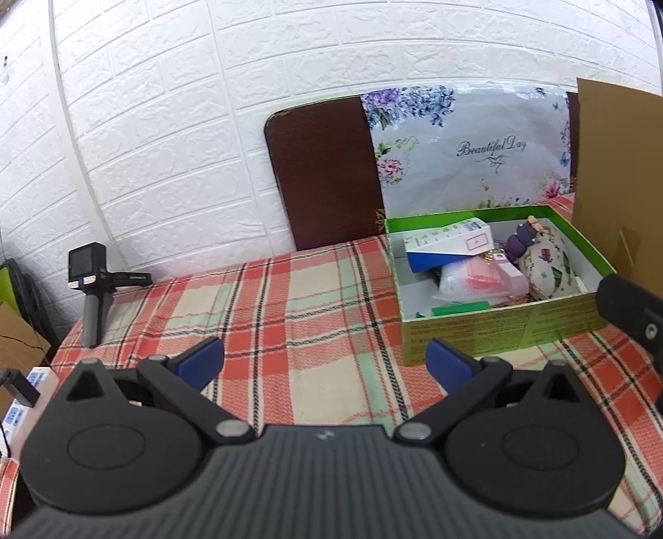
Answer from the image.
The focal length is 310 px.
Input: How far is the grip @ 89,274 away from the green open box @ 489,330?
1: 0.58 m 2: 0.41 m
Output: 1: 0.58 m
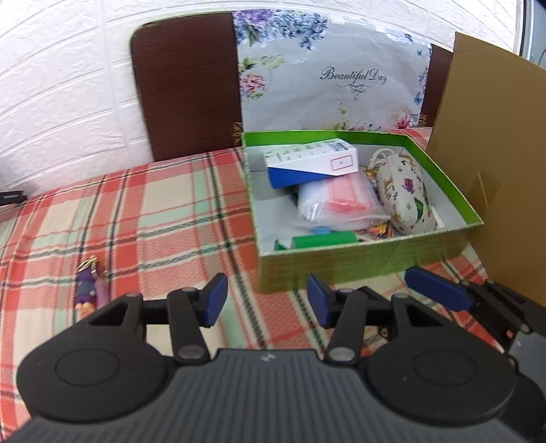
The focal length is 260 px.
Input: How far is the plaid tablecloth @ 154,218 away from the surface at 410,265?
1: 0.17 m 2: 0.32 m
Output: 2: 0.32 m
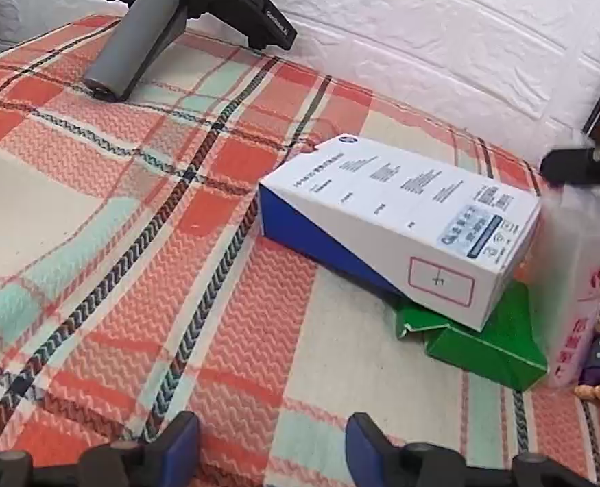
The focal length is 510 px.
Input: How far is the translucent plastic bag @ 583,281 away from the green carton @ 483,343?
1: 0.08 m 2: 0.05 m
Output: 2: 0.05 m
